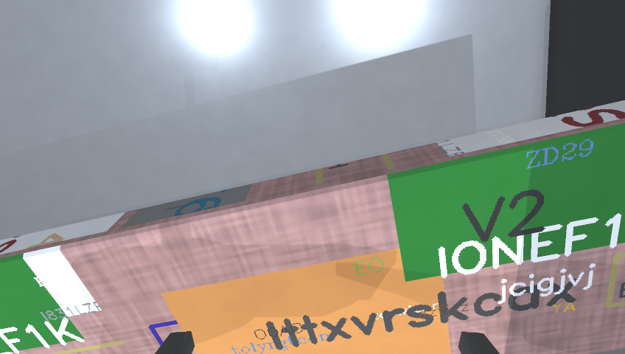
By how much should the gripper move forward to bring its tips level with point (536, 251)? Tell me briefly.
Around 2.4 inches to go.
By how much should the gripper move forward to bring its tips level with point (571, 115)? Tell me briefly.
Around 3.3 inches to go.
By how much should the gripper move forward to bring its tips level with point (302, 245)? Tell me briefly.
Around 2.4 inches to go.
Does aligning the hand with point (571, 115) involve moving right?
yes
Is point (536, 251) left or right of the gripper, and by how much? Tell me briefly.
Looks like 4.6 inches to the right.
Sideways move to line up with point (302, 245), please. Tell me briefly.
About 0.5 inches to the left.
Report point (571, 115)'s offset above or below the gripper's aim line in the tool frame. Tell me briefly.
It's 2.6 inches up.
